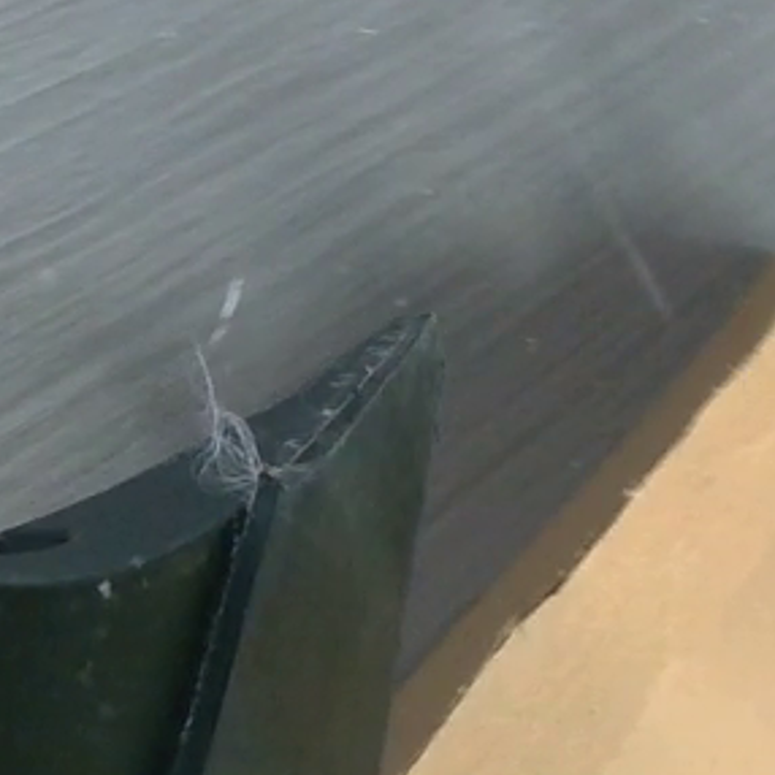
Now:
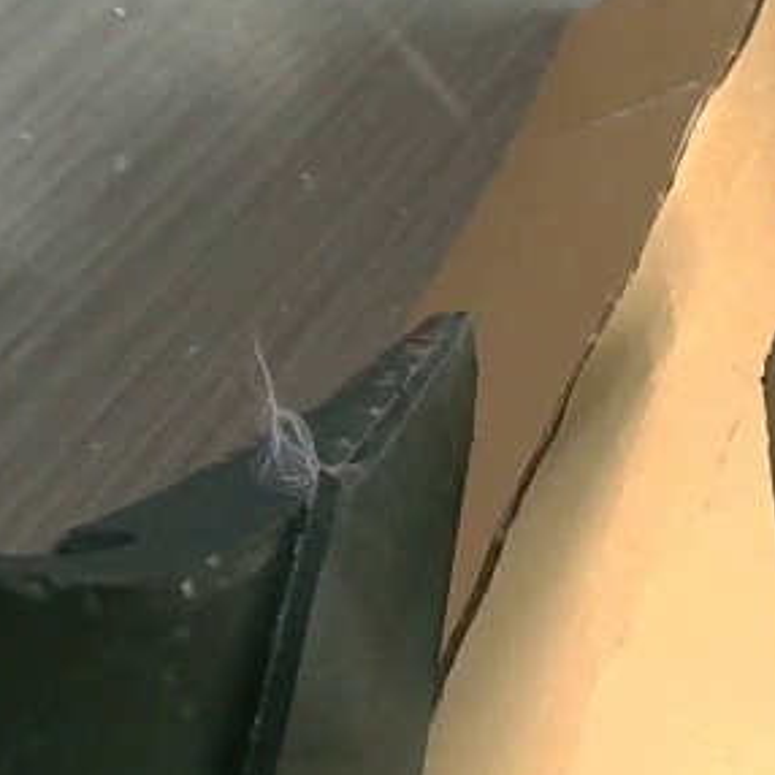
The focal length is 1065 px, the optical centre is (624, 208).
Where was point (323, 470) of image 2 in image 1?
on the gripper
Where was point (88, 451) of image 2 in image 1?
hidden
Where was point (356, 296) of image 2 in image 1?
[549, 445]
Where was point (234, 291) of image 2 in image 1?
[459, 418]
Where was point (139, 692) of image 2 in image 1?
on the gripper
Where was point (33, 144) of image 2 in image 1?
[348, 276]
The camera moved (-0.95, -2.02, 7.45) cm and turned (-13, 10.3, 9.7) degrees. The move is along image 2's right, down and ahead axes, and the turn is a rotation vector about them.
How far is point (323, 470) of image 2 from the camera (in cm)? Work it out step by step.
Same point in image 1: it moves with the camera, so can't triangulate
Estimated depth ≈ 8.9 cm
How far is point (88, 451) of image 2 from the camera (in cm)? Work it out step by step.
Same point in image 1: hidden, so can't triangulate
Estimated depth ≈ 28.7 cm
